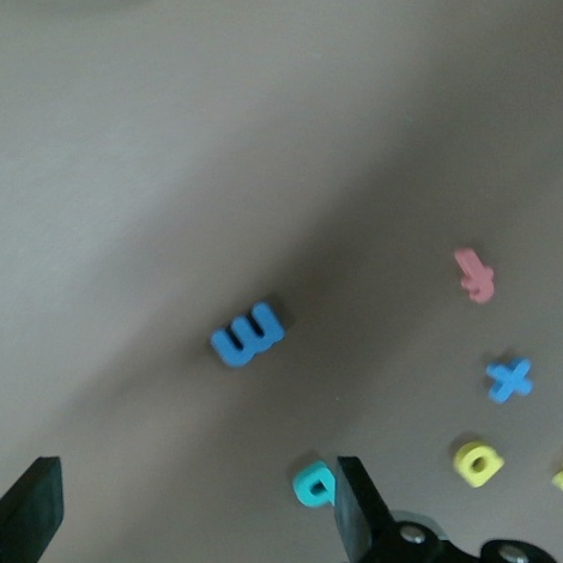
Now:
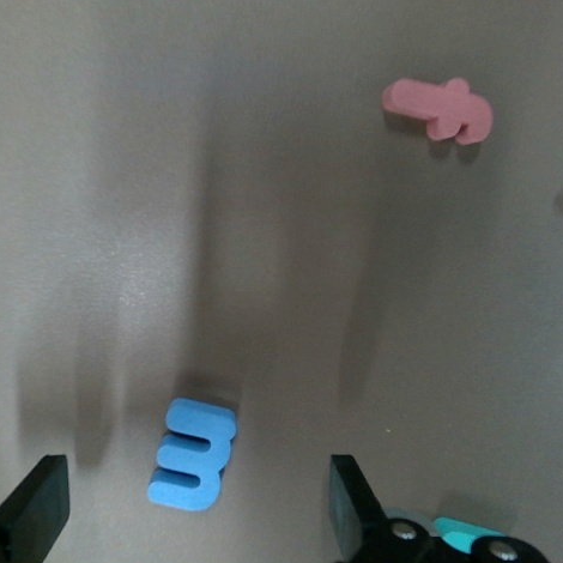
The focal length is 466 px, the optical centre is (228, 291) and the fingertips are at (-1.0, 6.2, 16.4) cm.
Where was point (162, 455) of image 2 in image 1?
[234, 321]
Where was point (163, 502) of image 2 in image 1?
[215, 346]
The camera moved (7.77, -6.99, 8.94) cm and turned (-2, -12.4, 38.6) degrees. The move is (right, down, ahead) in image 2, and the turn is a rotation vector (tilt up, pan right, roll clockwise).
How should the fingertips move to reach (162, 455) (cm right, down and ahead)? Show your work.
In image 1: (234, 321)
Lens distortion: small
Without the rotation = (234, 321) rotated by (2, 12.4, -38.6) degrees = (342, 262)
Disparity in y = 262 - 455 = -193 px
Pixels from centre = 262 - 291 = -29 px
Depth = (focal length * move down - pixels from centre * move ahead) / disparity = (466 * (-6.99) - (-29) * 8.94) / (-193) = (-3257.34 - (-259.26)) / (-193) = -2998.08 / (-193) = 15.5 cm
Right of the camera = (x - centre x) * depth / focal length = (162 - 228) * 15.5 / 466 = -2.2 cm
Down from the camera = (y - centre y) * depth / focal length = (455 - 291) * 15.5 / 466 = 5.5 cm
From the fingertips = (right, down, depth) - fingertips = (-2.2, 5.5, 15.5) - (-1.0, 6.2, 16.4) = (-1.2, -0.7, -0.9) cm
Between the fingers? yes
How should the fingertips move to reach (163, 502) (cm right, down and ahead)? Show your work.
In image 1: (215, 346)
Lens distortion: small
Without the rotation = (215, 346) rotated by (2, 12.4, -38.6) degrees = (342, 295)
Disparity in y = 295 - 502 = -207 px
Pixels from centre = 295 - 291 = 4 px
Depth = (focal length * move down - pixels from centre * move ahead) / disparity = (466 * (-6.99) - 4 * 8.94) / (-207) = (-3257.34 - 35.76) / (-207) = -3293.1 / (-207) = 15.9 cm
Right of the camera = (x - centre x) * depth / focal length = (163 - 228) * 15.9 / 466 = -2.2 cm
Down from the camera = (y - centre y) * depth / focal length = (502 - 291) * 15.9 / 466 = 7.2 cm
From the fingertips = (right, down, depth) - fingertips = (-2.2, 7.2, 15.9) - (-1.0, 6.2, 16.4) = (-1.2, 1.0, -0.5) cm
Between the fingers? yes
